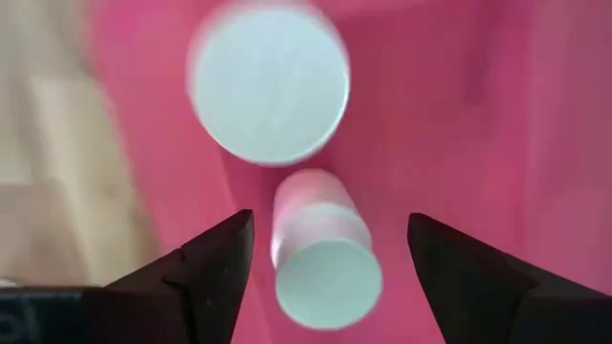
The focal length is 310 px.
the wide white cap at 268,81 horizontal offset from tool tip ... left by 2.1 cm
